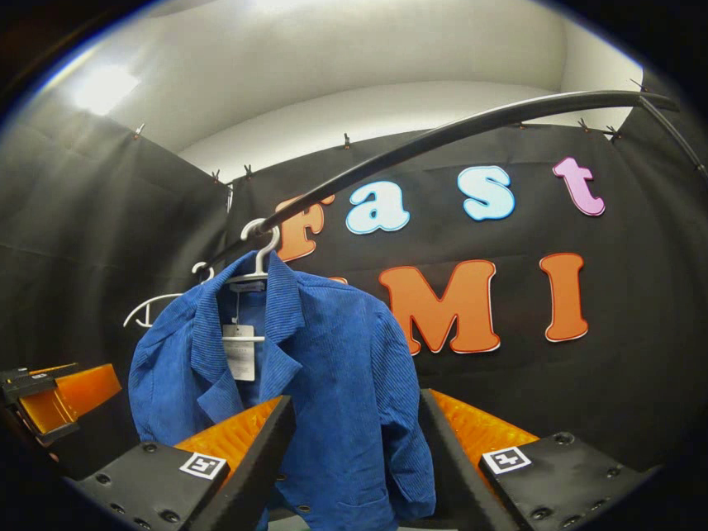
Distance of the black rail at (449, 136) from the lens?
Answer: About 190 millimetres.
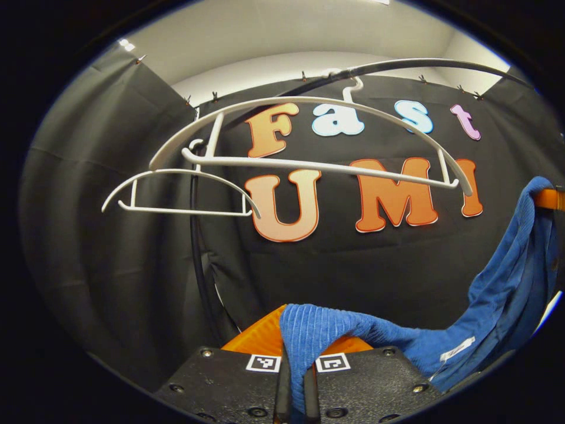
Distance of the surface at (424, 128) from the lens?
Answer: About 588 millimetres.
